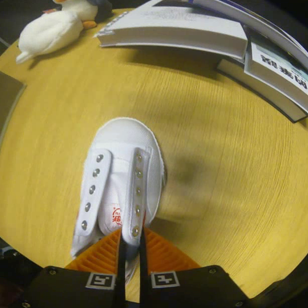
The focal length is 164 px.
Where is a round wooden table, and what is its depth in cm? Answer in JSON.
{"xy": [238, 189], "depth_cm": 17.3}
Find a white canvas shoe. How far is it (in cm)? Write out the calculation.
Position in the image: (121, 171)
Opposite edges: (81, 184), (160, 197)
Apparent span = sqrt((160 - 81)**2 + (197 - 184)**2) = 80 px
Physical span ~ 7.9 cm
Depth = focal length * physical span / apparent span = 164 * 7.9 / 80 = 16.2 cm
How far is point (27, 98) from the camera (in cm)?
26.2
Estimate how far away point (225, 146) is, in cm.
18.3
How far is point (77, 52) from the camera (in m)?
0.251
